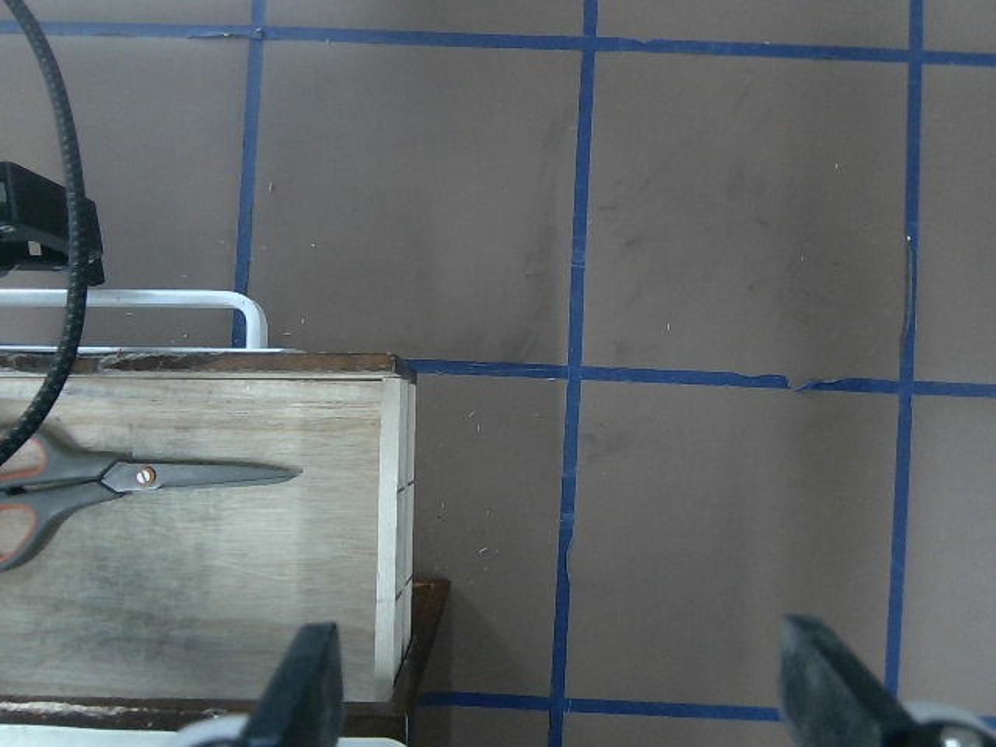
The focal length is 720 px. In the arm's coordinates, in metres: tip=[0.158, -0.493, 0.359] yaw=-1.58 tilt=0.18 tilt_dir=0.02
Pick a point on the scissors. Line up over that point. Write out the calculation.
Scissors: at (64, 478)
Going straight down, the gripper lands at: (526, 493)
Error right in the picture ≈ -0.251 m
Error up in the picture ≈ 0.024 m
Picture right, in the arm's axes = (cos(yaw), sin(yaw)) = (cos(-1.58), sin(-1.58)) = (-0.009, -1.000)
Picture up, in the arm's axes = (-sin(yaw), cos(yaw)) = (1.000, -0.009)
Move = error right · picture right + error up · picture up = -0.251 · (-0.009, -1.000) + 0.024 · (1.000, -0.009) = (0.026, 0.251) m
Goal = tip + move = (0.158, -0.493) + (0.026, 0.251) = (0.184, -0.242) m
Length of the move = √(0.026² + 0.251²) = 0.252 m
Lined up to begin with (within 0.02 m)? 0.252 ≥ 0.02, so no
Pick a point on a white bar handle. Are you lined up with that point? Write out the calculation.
White bar handle: at (206, 302)
Going straight down, the gripper lands at: (526, 493)
Error right in the picture ≈ -0.166 m
Error up in the picture ≈ 0.114 m
Picture right, in the arm's axes = (cos(yaw), sin(yaw)) = (cos(-1.58), sin(-1.58)) = (-0.009, -1.000)
Picture up, in the arm's axes = (-sin(yaw), cos(yaw)) = (1.000, -0.009)
Move = error right · picture right + error up · picture up = -0.166 · (-0.009, -1.000) + 0.114 · (1.000, -0.009) = (0.115, 0.165) m
Goal = tip + move = (0.158, -0.493) + (0.115, 0.165) = (0.273, -0.328) m
Length of the move = √(0.115² + 0.165²) = 0.201 m
Lined up (within 0.02 m)? 0.201 ≥ 0.02, so no
